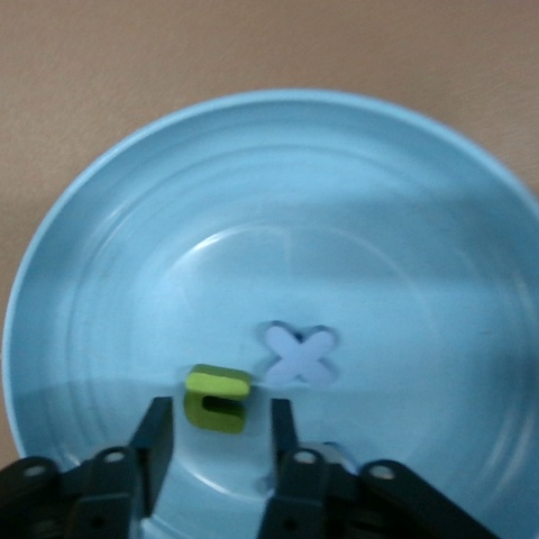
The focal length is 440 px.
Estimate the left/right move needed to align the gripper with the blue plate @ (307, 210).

3.2 centimeters to the right

